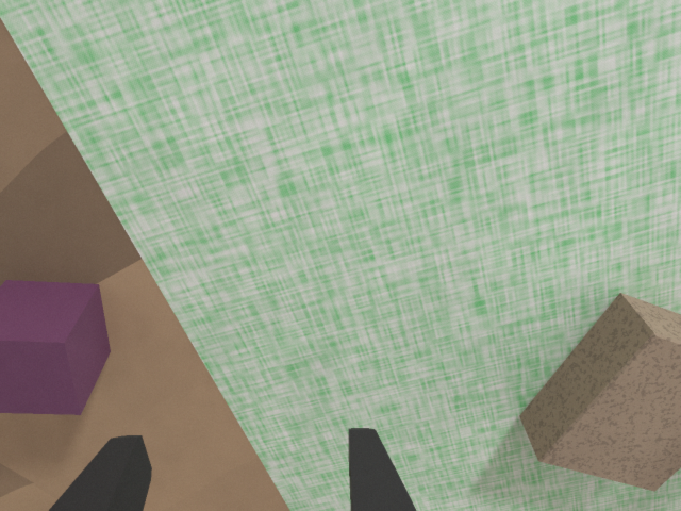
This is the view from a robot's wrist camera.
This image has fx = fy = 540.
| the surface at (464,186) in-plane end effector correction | 6 centimetres to the right; 0 centimetres up. |
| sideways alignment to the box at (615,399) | 13 centimetres to the right. |
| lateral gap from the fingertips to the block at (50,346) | 8 centimetres to the left. |
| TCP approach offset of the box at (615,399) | 8 centimetres. |
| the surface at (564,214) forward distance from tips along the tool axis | 11 centimetres. |
